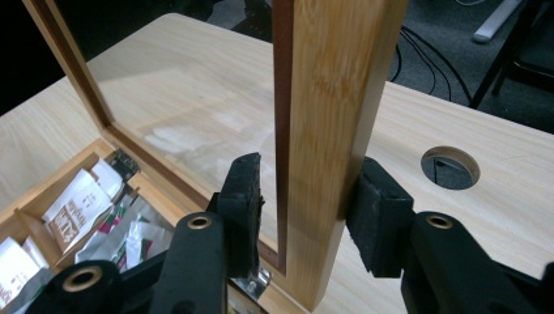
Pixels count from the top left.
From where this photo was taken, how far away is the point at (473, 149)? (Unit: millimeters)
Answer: About 275 mm.
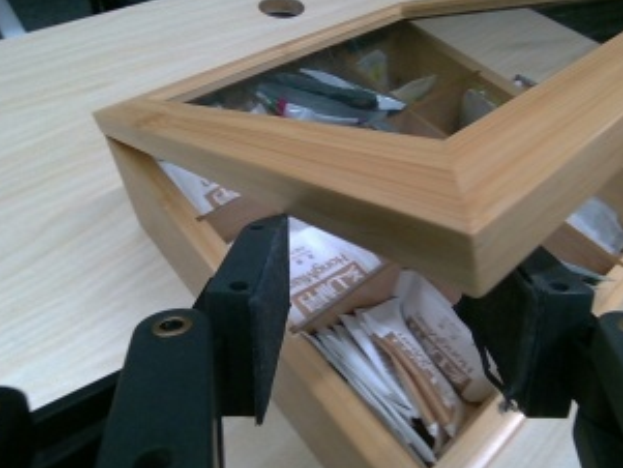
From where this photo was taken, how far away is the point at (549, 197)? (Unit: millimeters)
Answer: About 77 mm.
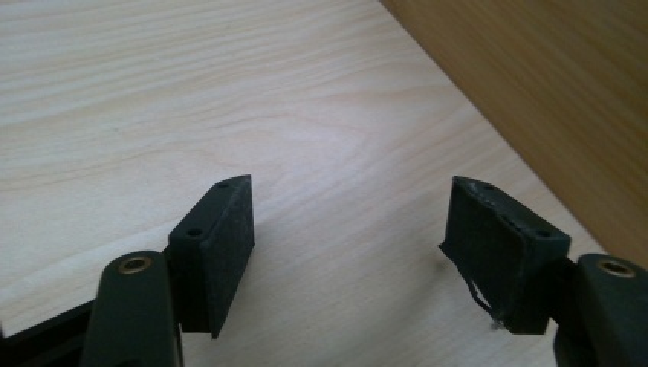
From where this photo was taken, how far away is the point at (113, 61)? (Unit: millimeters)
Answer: About 140 mm.
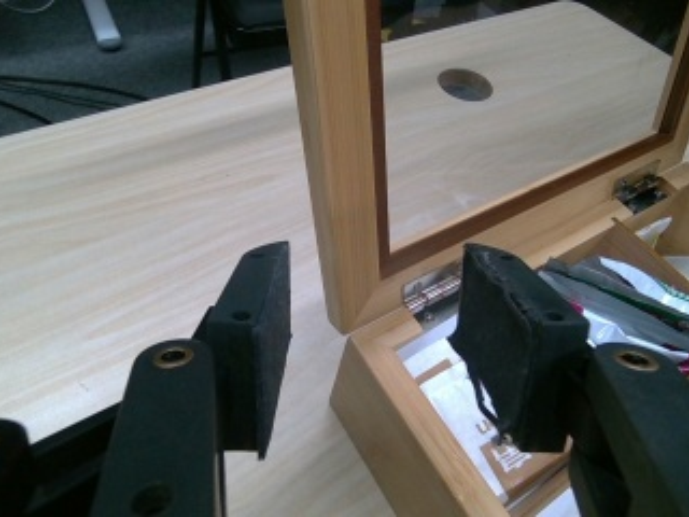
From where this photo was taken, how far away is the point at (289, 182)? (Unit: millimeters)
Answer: About 321 mm.
